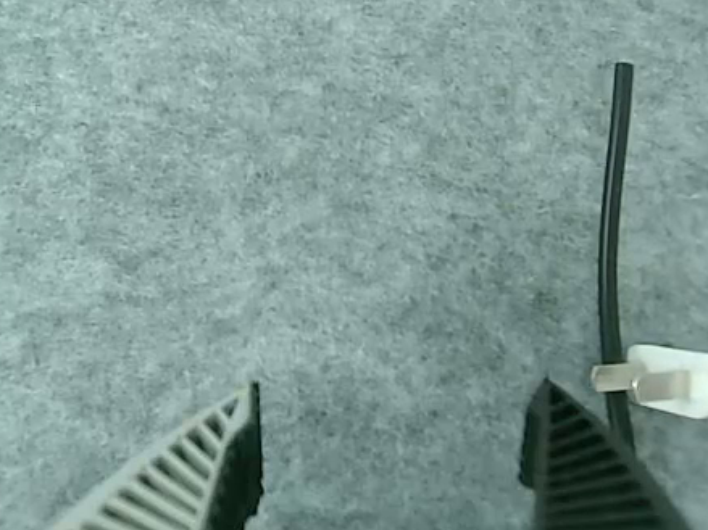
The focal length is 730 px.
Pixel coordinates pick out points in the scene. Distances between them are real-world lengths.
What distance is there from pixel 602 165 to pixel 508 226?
0.04 metres

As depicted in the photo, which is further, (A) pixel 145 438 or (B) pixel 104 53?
(B) pixel 104 53

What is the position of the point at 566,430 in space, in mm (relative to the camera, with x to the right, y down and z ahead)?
(32, 25, 111)

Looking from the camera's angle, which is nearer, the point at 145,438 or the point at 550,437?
the point at 550,437

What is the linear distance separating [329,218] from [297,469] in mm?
68

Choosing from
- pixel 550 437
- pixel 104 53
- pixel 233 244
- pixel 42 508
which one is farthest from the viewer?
pixel 104 53

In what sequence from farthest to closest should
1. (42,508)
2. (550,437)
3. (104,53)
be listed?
(104,53) → (42,508) → (550,437)

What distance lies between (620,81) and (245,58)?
117 millimetres

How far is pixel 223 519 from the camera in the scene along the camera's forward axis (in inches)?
3.87

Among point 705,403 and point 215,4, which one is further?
point 215,4

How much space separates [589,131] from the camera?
0.730ft

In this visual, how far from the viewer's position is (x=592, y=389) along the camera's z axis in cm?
18.4

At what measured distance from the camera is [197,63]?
21.6 cm

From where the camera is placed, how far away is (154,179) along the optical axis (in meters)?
0.20

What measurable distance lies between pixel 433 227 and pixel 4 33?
0.14 meters

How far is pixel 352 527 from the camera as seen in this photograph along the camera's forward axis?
16.0 centimetres

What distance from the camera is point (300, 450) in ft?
0.55

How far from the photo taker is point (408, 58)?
8.95 inches

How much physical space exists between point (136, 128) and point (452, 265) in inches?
3.75

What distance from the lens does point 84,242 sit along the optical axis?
18.4 centimetres

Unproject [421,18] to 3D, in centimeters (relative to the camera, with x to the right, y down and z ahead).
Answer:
(2.2, -7.9, 23.6)

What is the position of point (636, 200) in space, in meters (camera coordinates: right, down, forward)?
(0.081, -0.019, 0.213)

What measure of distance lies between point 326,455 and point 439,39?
0.448ft
